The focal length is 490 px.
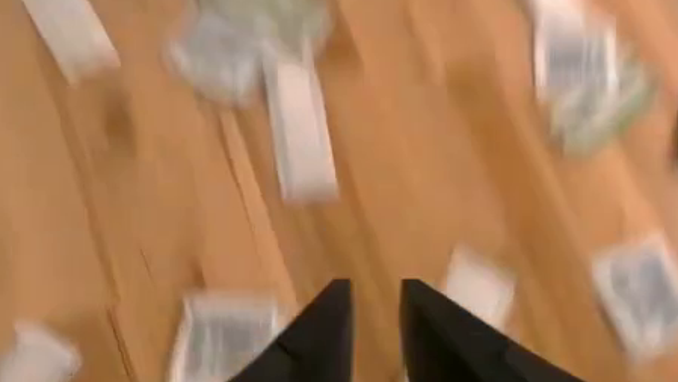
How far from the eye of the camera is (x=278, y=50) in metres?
0.310

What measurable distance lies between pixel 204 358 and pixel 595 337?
0.722 ft

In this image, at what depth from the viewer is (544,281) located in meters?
0.284

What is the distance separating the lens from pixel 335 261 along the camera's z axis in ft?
0.905

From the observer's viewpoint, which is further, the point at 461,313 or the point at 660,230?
the point at 660,230

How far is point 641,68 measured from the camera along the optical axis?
1.085 feet

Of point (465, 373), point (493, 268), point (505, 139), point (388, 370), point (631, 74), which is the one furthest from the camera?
point (631, 74)

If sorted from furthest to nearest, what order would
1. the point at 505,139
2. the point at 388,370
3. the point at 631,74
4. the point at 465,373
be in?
the point at 631,74 → the point at 505,139 → the point at 388,370 → the point at 465,373

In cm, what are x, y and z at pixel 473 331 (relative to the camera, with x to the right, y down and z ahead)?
(2.1, 2.2, 7.7)

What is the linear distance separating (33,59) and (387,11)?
22.1 centimetres

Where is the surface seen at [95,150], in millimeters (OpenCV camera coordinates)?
(-140, -23, 282)

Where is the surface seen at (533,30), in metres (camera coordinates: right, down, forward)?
(0.131, -0.107, 0.332)

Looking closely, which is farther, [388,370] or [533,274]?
[533,274]

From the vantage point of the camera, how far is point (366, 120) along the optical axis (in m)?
0.303

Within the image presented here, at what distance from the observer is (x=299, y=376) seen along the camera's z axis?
62 millimetres

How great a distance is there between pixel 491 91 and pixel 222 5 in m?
0.180

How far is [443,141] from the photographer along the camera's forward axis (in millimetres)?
303

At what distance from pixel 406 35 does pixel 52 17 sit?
22.2 cm

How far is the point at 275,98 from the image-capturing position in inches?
11.84

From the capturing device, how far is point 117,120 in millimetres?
288

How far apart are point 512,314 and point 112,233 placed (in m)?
0.230

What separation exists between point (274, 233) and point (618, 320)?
206 millimetres

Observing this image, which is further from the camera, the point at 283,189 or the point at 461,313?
the point at 283,189
